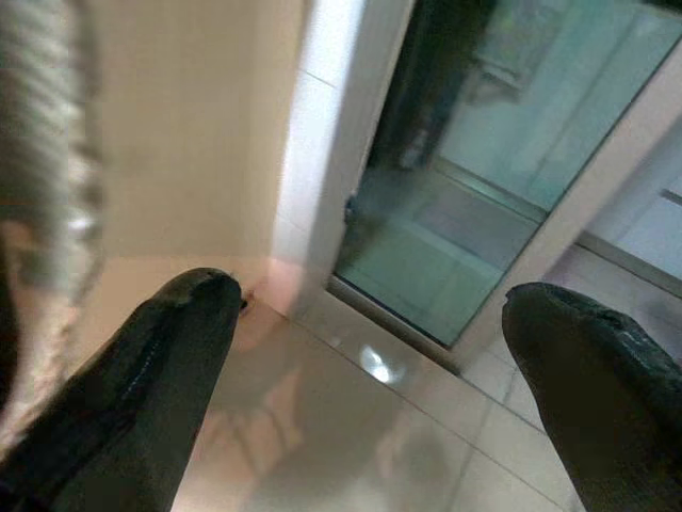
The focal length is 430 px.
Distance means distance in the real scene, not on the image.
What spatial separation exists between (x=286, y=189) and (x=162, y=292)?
802 millimetres

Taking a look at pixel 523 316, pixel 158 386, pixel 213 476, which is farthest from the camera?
pixel 213 476

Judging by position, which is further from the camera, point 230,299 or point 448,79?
point 448,79

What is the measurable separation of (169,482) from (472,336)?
3.616 feet

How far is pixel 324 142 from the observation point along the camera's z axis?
775mm

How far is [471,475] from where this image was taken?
0.873 m

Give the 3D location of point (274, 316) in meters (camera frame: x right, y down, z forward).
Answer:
(-0.156, 0.153, 1.005)

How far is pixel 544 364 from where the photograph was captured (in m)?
0.087

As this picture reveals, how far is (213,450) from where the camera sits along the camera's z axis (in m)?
0.825

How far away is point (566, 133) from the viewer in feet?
2.714

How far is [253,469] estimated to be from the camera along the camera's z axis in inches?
32.27

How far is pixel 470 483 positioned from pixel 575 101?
2.509 feet

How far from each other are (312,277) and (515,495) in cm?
62.7

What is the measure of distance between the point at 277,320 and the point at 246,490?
13.71 inches

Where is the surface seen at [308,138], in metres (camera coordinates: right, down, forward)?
(-0.060, -0.206, 0.787)

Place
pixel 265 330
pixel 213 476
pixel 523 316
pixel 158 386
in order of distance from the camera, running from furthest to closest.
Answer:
pixel 265 330
pixel 213 476
pixel 523 316
pixel 158 386

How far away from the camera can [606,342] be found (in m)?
0.070

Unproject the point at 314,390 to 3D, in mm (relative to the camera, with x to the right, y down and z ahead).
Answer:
(-56, 298, 915)

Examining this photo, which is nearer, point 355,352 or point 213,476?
point 213,476

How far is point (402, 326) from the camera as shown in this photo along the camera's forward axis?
111.5 centimetres

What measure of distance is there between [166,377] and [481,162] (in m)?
0.980

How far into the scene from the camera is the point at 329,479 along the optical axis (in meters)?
0.830

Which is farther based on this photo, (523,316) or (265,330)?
(265,330)
